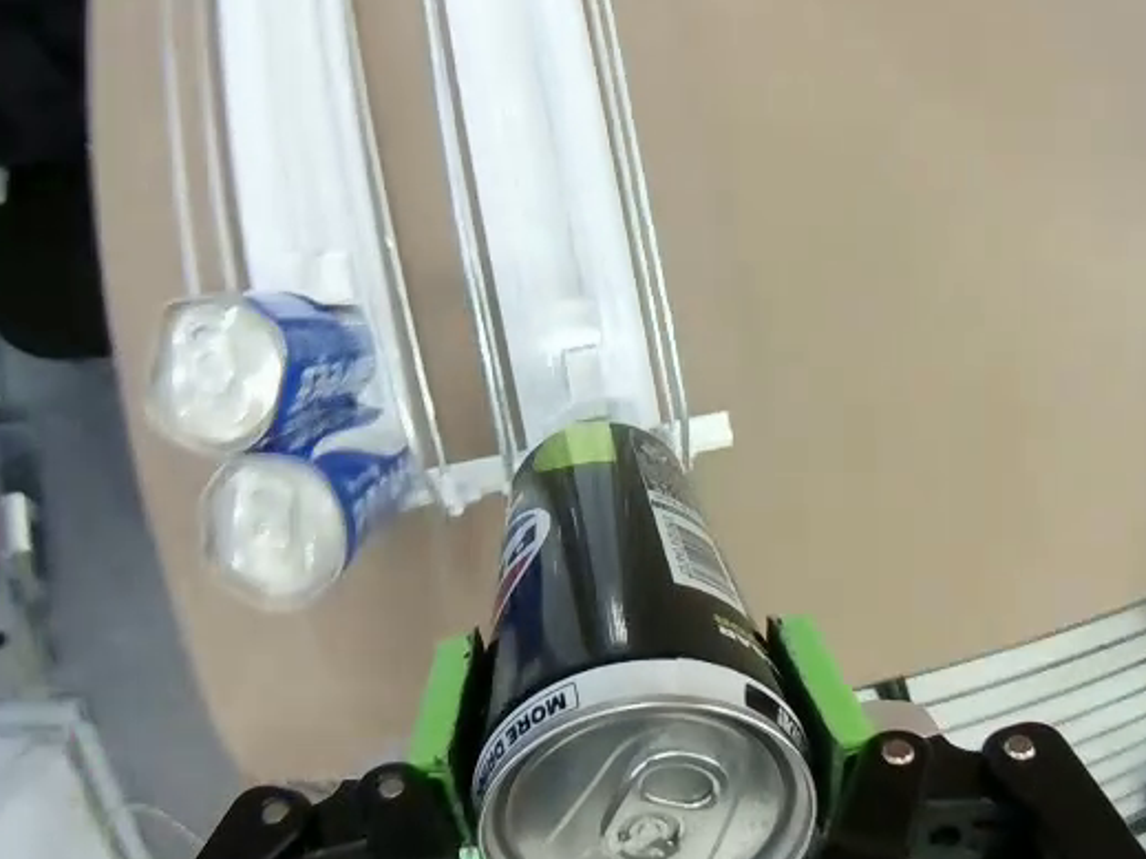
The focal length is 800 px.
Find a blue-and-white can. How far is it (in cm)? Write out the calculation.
Pixel: (290, 522)
Endpoints: (291, 456), (334, 579)
Span in pixels = sqrt((334 - 291)^2 + (579 - 456)^2) = 130 px
Actual span: about 4.2 cm
Depth = focal length * actual span / span in pixels = 800 * 4.2 / 130 = 25.8 cm
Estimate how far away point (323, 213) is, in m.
0.354
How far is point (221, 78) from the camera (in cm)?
34.2
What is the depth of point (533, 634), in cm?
13.1
